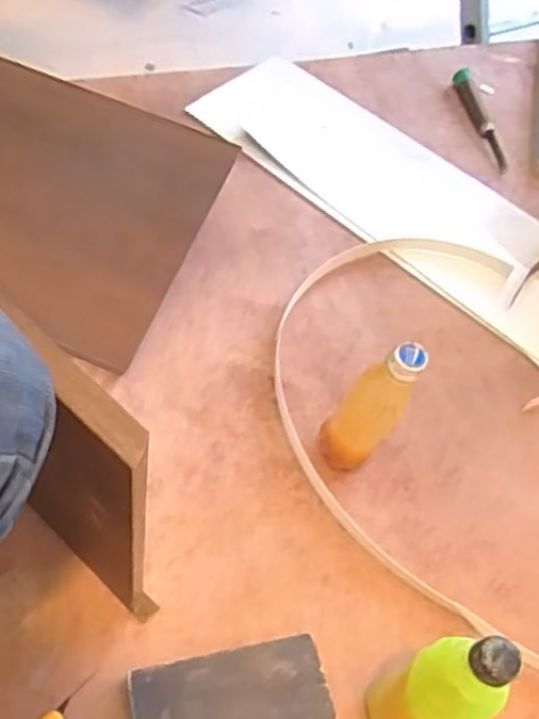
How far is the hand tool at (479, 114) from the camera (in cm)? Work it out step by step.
Edge pixels: (457, 70), (504, 172)
Real size across the view ≈ 16.6 cm
Size in pixels = √((504 − 457)² + (172 − 70)²) = 112 px
Focal length ≈ 710 px
Depth = focal length × real size / size in pixels = 710 × 16.6 / 112 = 105.2 cm
